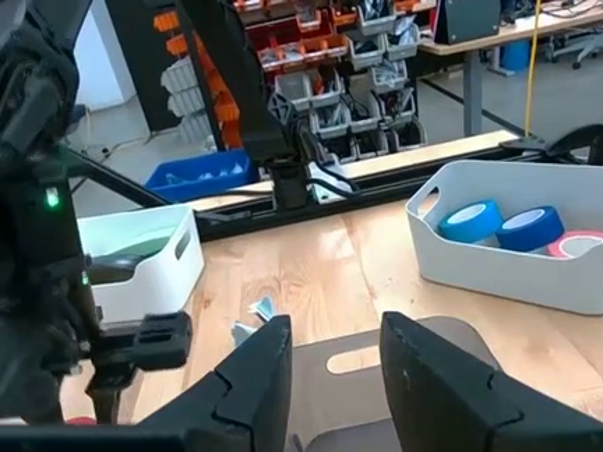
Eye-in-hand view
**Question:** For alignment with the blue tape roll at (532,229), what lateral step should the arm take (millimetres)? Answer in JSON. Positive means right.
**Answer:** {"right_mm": 228}

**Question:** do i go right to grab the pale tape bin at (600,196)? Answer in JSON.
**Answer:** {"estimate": true}

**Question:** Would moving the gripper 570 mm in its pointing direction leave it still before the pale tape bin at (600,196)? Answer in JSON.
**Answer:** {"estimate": false}

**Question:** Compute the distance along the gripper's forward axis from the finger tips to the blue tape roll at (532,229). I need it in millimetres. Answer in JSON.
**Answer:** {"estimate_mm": 328}

